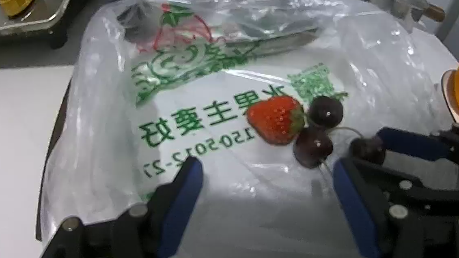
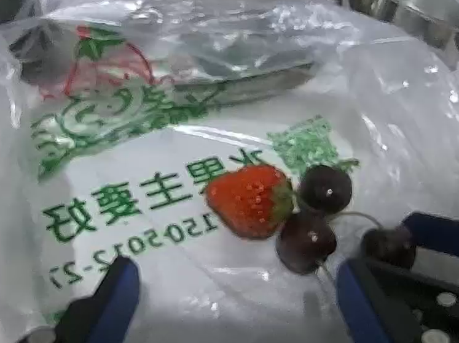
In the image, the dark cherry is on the right.
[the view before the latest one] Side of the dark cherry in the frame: right.
